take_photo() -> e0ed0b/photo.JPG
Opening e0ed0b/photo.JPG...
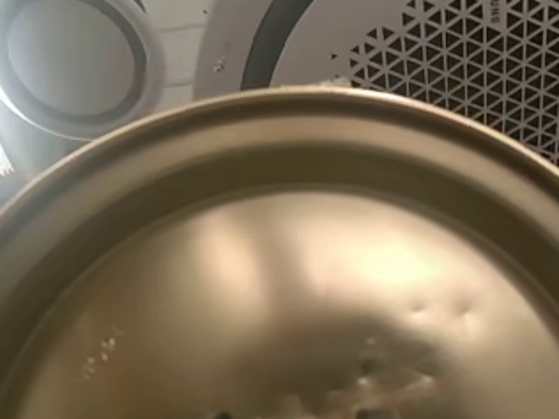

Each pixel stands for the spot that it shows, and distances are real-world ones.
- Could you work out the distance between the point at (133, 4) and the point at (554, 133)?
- The vector from the point at (133, 4) to the point at (554, 133) has a length of 0.718 m.
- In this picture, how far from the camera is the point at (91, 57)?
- The depth of the point at (91, 57) is 1.199 m.
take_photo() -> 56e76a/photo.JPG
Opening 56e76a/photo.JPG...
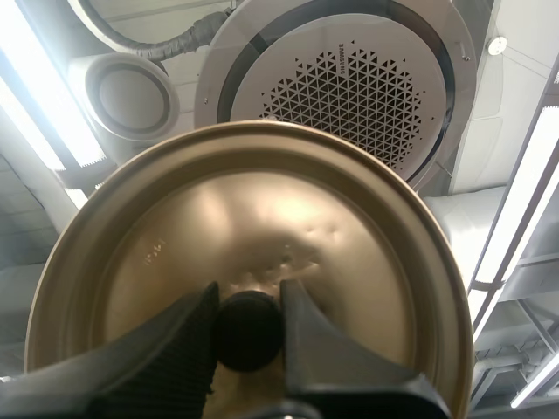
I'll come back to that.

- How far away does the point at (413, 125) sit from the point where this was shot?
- The picture puts the point at (413, 125) at a depth of 1.151 m.
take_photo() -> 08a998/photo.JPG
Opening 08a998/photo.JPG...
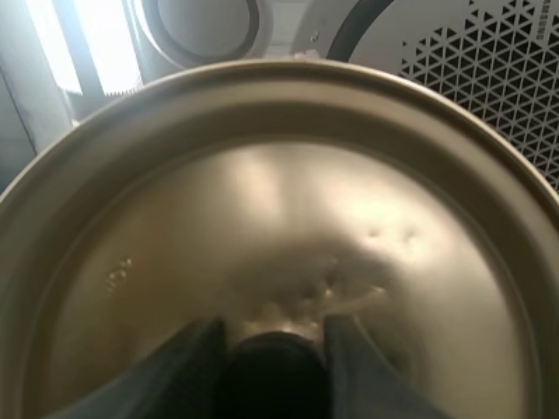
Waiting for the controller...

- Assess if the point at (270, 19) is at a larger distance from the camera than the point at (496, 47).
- Yep.
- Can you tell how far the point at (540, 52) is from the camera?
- Seen from the camera, the point at (540, 52) lies at a depth of 0.973 m.
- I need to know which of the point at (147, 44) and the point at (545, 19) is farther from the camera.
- Measured from the camera, the farther of the point at (147, 44) and the point at (545, 19) is the point at (147, 44).
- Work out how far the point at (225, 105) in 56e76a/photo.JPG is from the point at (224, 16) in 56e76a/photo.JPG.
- Measured in 3D, the distance from the point at (225, 105) in 56e76a/photo.JPG to the point at (224, 16) in 56e76a/photo.JPG is 0.273 m.
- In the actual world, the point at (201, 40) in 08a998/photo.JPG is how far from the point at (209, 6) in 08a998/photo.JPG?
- The straight-line distance between the point at (201, 40) in 08a998/photo.JPG and the point at (209, 6) in 08a998/photo.JPG is 0.077 m.
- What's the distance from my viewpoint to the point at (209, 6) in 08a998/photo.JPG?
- The camera is separated from the point at (209, 6) in 08a998/photo.JPG by 1.170 m.
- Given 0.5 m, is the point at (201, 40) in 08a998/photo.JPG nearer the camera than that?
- Nope.
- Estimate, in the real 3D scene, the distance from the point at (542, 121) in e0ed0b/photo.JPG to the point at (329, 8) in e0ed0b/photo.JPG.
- The real-world distance between the point at (542, 121) in e0ed0b/photo.JPG and the point at (329, 8) in e0ed0b/photo.JPG is approximately 0.389 m.
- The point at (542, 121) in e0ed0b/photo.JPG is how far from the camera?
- The range from the camera to the point at (542, 121) in e0ed0b/photo.JPG is 1.102 m.
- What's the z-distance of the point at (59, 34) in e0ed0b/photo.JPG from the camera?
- The range from the camera to the point at (59, 34) in e0ed0b/photo.JPG is 1.183 m.
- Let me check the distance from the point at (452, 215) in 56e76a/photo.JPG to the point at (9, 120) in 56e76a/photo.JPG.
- The actual distance between the point at (452, 215) in 56e76a/photo.JPG and the point at (9, 120) in 56e76a/photo.JPG is close to 1.949 m.
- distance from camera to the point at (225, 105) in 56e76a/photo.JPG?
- The point at (225, 105) in 56e76a/photo.JPG sits 1.084 m from the camera.
